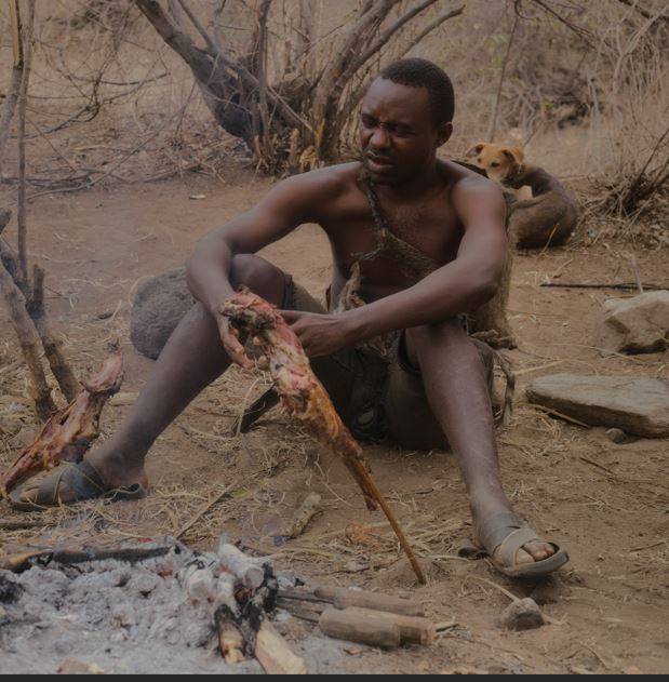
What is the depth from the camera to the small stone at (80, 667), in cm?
180.0
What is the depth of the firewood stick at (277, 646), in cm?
188.3
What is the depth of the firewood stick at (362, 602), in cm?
214.5
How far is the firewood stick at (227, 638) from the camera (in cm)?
193.3
